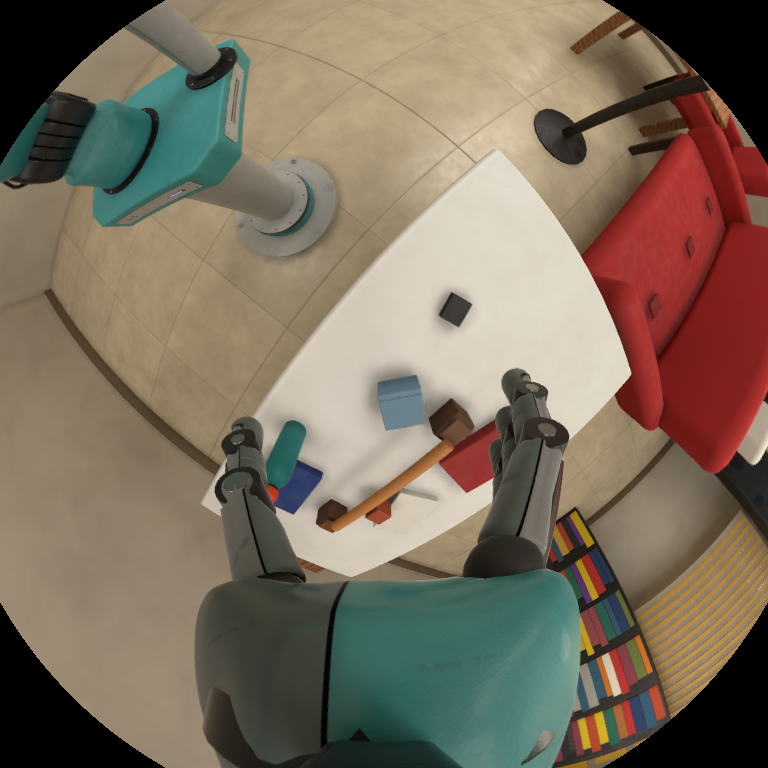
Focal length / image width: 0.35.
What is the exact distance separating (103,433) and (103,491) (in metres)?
0.401

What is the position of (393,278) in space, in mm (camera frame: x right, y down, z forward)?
(17, -186, 444)

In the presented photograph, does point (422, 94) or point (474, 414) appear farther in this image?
point (422, 94)

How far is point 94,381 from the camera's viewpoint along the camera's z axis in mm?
1084

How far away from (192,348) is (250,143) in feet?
3.739

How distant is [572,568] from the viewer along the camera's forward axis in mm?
1582

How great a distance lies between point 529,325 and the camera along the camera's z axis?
19.02 inches

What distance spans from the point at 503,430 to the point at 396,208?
117.9cm

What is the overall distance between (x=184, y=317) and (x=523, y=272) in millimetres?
1554

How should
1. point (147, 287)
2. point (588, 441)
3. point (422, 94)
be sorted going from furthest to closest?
point (588, 441) → point (147, 287) → point (422, 94)

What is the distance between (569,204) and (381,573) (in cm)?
292.8

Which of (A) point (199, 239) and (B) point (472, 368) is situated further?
(A) point (199, 239)

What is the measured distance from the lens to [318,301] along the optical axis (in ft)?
3.820

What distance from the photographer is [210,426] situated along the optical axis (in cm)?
146.3

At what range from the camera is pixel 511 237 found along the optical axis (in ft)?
1.335

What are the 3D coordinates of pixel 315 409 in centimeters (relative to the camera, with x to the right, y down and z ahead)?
(-14.7, 5.5, 55.7)

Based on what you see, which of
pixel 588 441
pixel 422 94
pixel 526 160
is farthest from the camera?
pixel 588 441

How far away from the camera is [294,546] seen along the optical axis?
817 mm

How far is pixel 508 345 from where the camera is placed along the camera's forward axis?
1.647 feet

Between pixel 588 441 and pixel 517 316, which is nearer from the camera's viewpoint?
pixel 517 316

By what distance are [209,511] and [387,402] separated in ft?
5.259

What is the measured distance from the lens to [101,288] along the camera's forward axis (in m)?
0.990

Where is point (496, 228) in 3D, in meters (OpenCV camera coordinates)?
(0.206, -0.285, 0.401)
